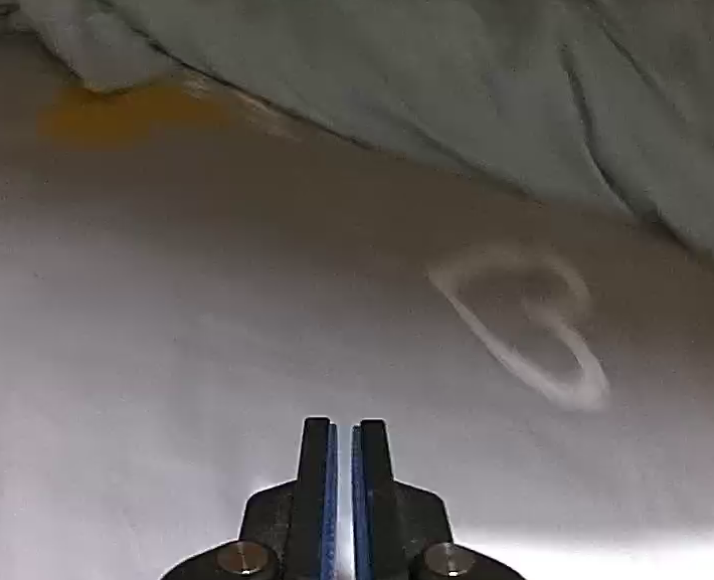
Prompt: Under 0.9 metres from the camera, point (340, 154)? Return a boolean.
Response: true

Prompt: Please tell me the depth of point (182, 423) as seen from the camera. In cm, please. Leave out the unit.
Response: 21.0

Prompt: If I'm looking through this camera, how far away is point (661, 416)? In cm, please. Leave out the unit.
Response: 30.2

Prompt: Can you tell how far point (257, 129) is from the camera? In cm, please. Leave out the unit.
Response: 42.0

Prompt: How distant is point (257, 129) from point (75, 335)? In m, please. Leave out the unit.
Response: 0.240

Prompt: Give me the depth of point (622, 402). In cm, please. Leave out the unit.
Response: 30.2

